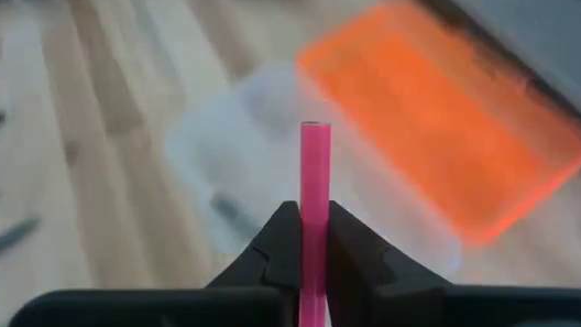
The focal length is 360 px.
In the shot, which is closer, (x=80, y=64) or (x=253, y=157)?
(x=253, y=157)

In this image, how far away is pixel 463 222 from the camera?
11.17 inches

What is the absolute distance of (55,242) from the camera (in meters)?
0.290

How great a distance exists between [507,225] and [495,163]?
0.058 m

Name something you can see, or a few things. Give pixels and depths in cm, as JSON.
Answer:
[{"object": "shaft", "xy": [314, 213], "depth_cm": 9.0}]

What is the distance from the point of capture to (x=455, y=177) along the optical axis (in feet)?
0.981

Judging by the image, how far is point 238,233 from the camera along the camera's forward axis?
287 millimetres

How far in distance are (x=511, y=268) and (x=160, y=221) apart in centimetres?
27.3

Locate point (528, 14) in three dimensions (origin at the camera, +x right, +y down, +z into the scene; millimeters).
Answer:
(239, -149, 366)

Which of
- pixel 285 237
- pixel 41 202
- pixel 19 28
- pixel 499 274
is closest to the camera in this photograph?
pixel 285 237

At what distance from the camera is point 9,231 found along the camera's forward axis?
0.295 m

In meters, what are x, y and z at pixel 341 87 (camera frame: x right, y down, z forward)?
(0.049, -0.073, 0.345)

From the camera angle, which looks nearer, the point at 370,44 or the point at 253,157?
the point at 253,157

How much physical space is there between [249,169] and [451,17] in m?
0.259

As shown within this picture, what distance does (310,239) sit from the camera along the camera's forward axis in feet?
0.296

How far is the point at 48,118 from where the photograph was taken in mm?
348

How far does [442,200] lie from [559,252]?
8.7 centimetres

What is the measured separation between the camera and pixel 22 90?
0.366 metres
